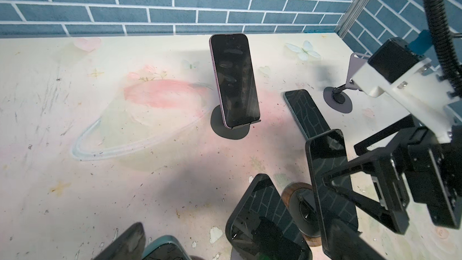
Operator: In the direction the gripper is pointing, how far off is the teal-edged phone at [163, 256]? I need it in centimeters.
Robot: 2.2 cm
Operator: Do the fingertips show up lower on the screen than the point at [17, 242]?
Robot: No
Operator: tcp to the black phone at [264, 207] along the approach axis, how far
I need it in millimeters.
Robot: 75 mm
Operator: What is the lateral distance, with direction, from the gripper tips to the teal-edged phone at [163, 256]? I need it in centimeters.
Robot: Left by 5.2 cm
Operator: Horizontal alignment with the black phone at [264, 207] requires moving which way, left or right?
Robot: Right
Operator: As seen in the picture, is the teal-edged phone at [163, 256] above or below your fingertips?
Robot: Below
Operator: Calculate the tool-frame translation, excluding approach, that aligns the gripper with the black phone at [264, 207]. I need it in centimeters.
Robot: Right by 3.2 cm; down by 7.4 cm
